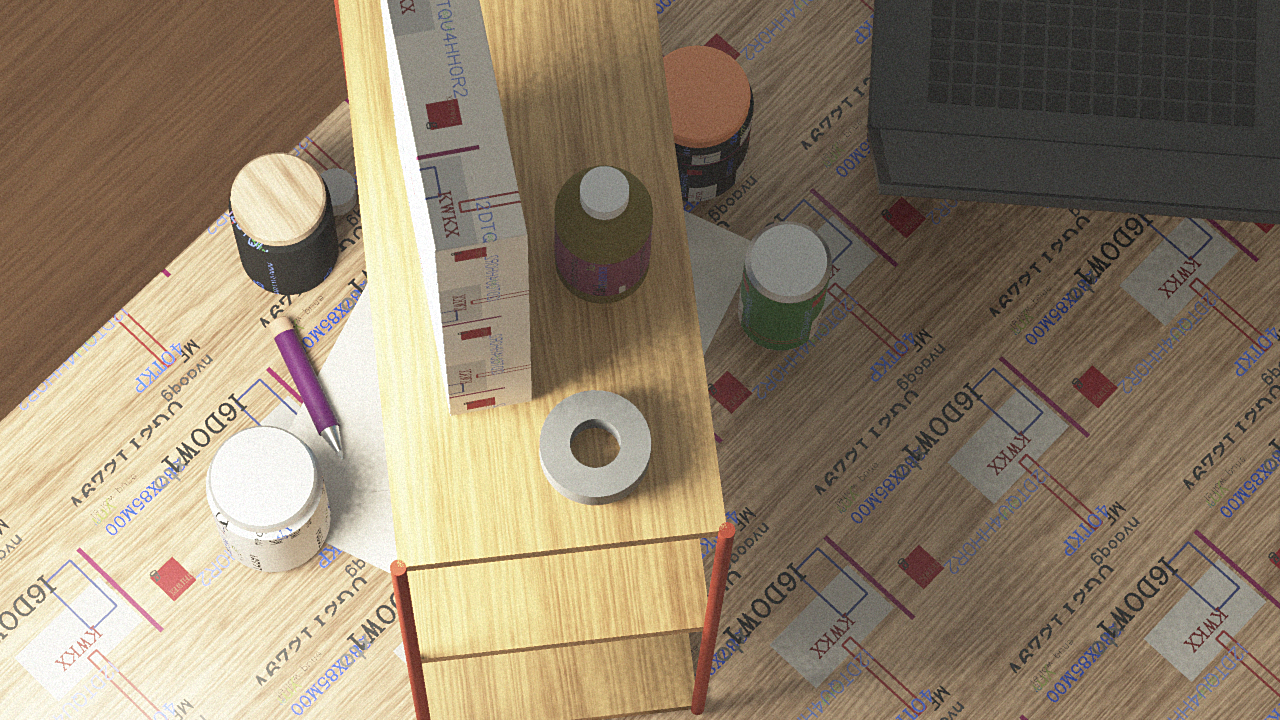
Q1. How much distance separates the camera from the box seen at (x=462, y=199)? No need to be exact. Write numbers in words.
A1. One hundred ninety-five centimetres.

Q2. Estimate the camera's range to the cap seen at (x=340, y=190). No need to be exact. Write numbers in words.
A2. Two hundred seventy-nine centimetres.

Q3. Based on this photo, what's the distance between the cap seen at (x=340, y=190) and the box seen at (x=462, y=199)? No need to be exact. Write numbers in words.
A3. Eighty-five centimetres.

